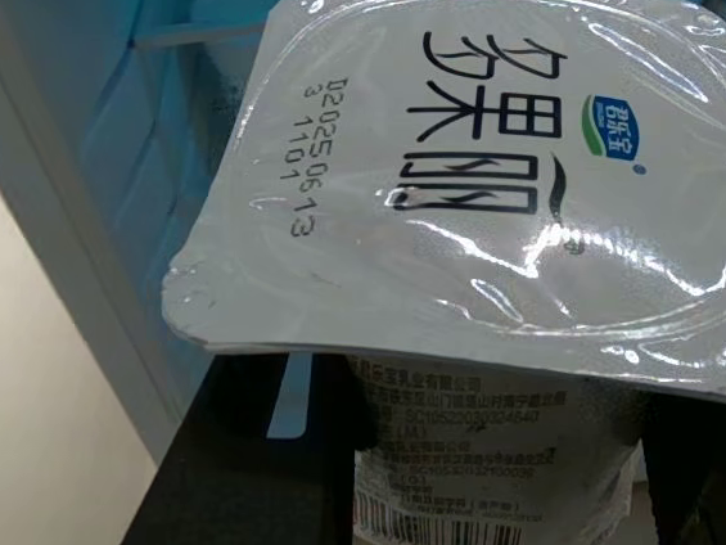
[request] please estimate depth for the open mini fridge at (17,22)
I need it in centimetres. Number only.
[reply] 28.3
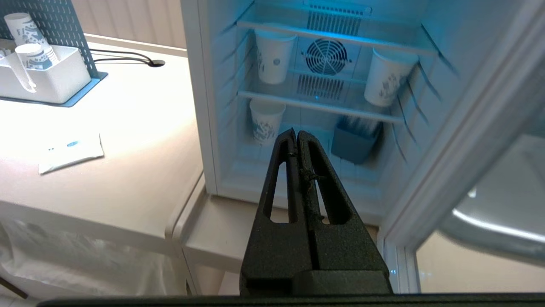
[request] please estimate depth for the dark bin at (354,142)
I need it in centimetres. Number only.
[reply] 55.4
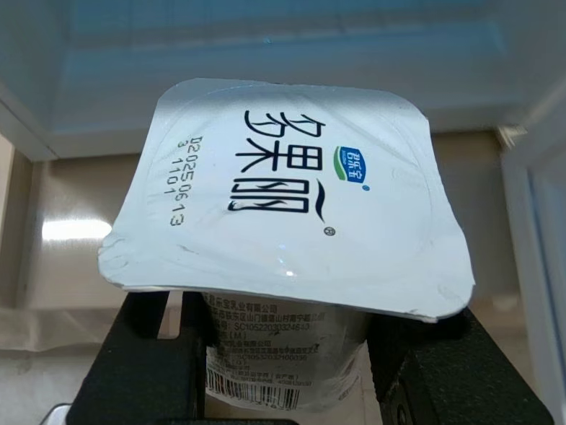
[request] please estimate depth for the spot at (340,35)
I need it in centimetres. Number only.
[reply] 32.5
